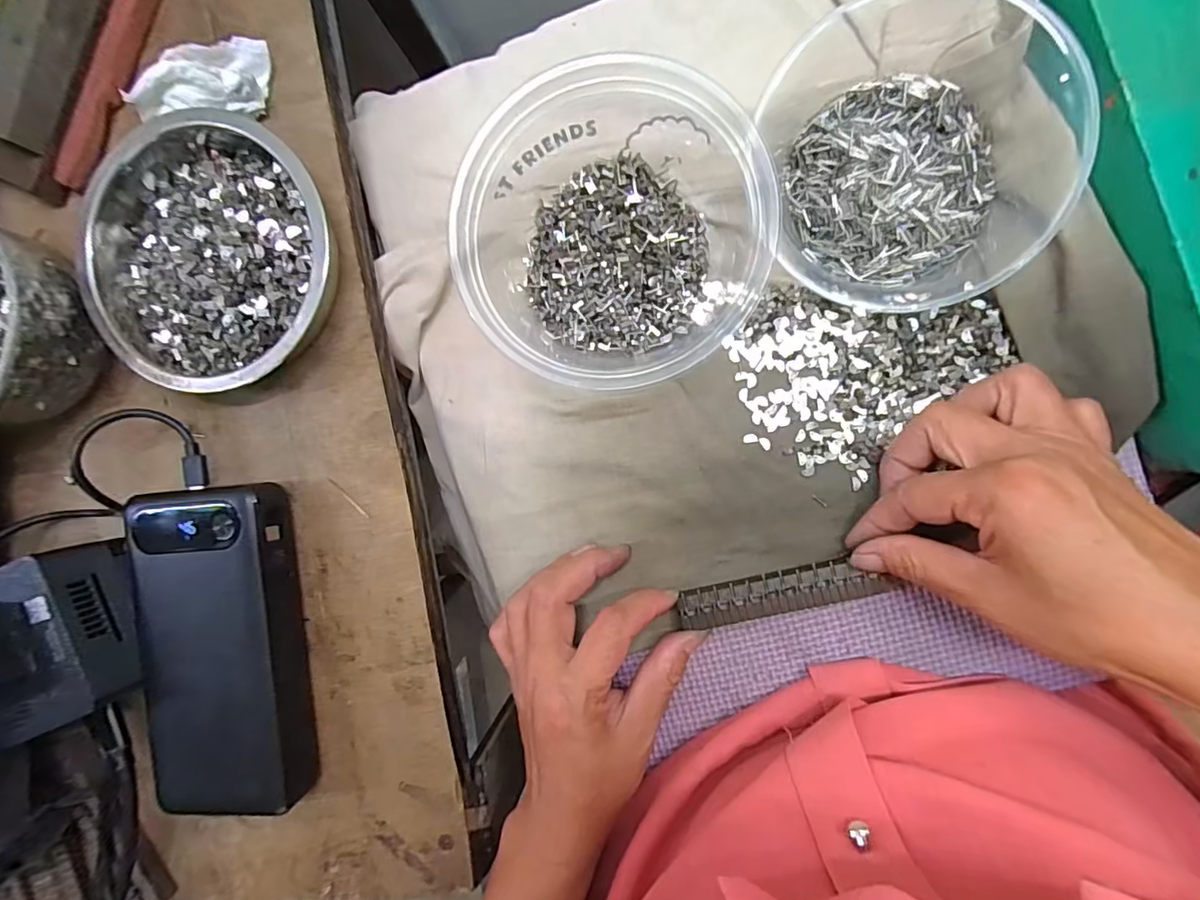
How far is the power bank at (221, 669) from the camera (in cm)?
26.7
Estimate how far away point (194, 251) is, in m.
0.237
